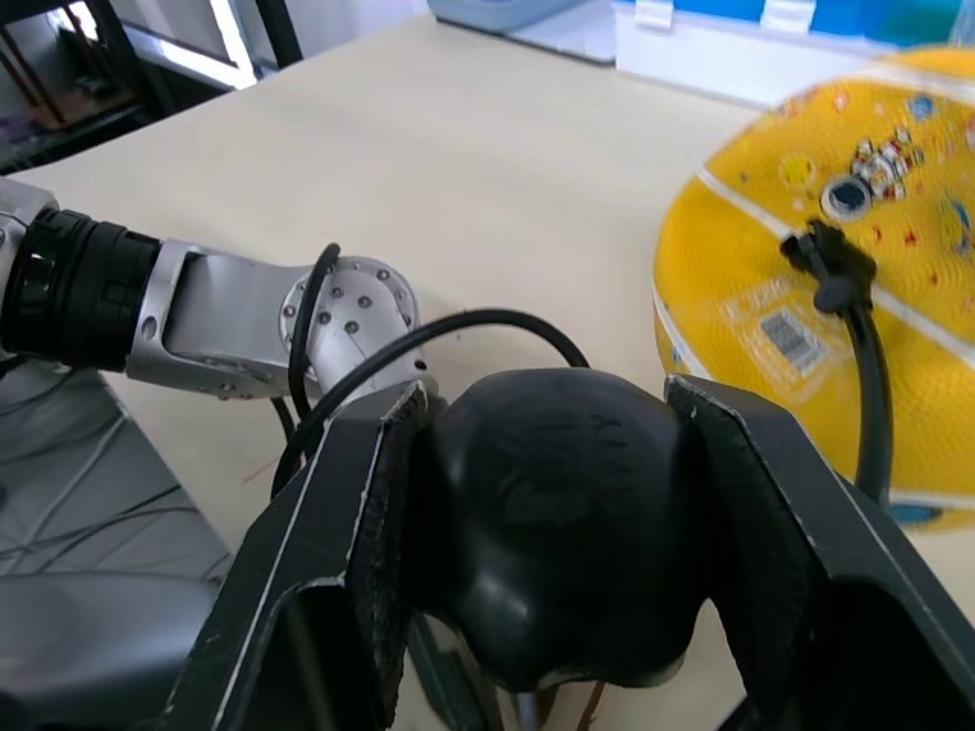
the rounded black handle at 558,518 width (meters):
0.037
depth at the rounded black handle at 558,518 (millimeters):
71
